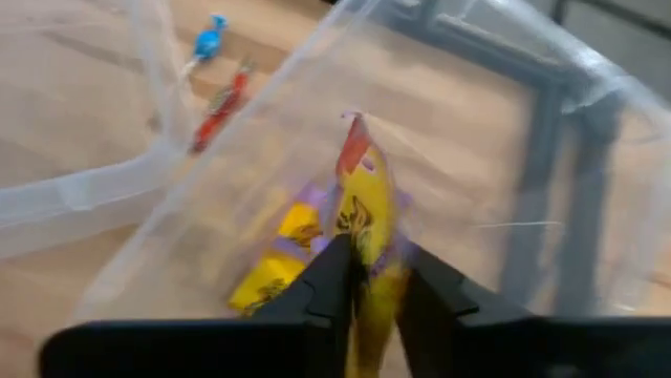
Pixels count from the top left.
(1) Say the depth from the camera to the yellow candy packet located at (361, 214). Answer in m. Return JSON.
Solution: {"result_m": 0.102}
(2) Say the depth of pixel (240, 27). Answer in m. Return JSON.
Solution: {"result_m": 0.316}
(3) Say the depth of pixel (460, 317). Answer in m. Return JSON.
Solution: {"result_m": 0.058}
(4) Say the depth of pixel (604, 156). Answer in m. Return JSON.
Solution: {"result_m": 0.333}
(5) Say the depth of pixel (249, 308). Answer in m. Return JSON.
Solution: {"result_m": 0.254}
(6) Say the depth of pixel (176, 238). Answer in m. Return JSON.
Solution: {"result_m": 0.266}
